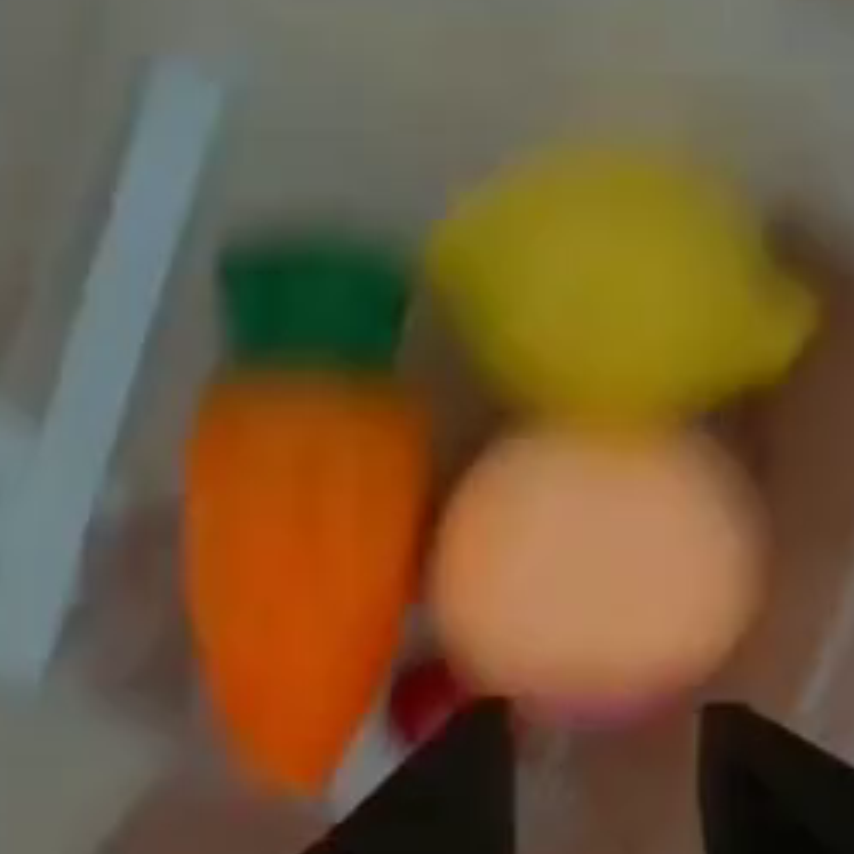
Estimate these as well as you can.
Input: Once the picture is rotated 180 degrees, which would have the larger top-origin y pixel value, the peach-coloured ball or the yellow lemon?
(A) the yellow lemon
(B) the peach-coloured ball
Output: A
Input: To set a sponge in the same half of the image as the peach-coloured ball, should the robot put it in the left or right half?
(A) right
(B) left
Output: A
